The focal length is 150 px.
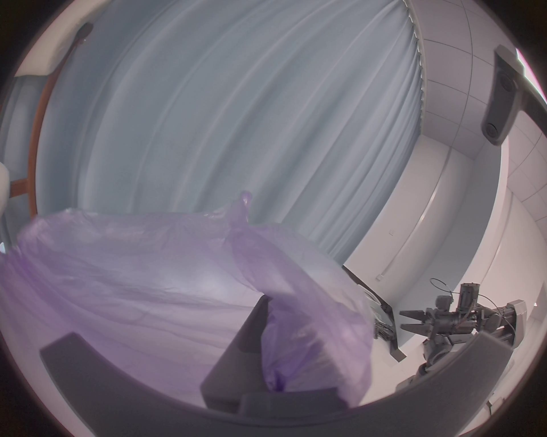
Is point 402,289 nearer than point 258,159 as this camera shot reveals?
No

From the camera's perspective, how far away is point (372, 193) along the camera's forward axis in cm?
121.7

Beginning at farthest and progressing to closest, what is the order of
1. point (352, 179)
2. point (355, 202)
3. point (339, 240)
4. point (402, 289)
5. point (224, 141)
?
1. point (402, 289)
2. point (339, 240)
3. point (355, 202)
4. point (352, 179)
5. point (224, 141)

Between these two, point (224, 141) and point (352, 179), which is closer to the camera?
point (224, 141)

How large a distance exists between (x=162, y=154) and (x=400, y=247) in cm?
262.2

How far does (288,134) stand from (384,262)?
7.722 feet

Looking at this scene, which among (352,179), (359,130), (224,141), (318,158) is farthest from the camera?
(352,179)

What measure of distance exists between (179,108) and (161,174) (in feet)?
0.530

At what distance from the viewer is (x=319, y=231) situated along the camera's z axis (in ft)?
3.087

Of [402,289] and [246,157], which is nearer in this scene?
[246,157]

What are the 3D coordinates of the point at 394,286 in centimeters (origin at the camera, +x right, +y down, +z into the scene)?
(178.4, 100.6, 167.6)

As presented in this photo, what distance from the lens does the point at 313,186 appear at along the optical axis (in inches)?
26.85

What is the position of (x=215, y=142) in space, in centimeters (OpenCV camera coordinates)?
(-15.8, -20.7, 35.8)

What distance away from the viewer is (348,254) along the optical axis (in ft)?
6.536

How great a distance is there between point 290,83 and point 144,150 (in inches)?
17.22

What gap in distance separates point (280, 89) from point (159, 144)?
0.362 meters

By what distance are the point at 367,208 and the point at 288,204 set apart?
46.06 inches

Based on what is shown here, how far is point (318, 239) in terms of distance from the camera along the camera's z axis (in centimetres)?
100.4

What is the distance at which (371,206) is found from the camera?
141.4 cm

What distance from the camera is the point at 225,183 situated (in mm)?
418

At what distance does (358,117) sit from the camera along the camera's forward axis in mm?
558

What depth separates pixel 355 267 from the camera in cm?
206.0

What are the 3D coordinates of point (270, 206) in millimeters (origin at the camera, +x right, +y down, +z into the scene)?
(-12, -46, 571)
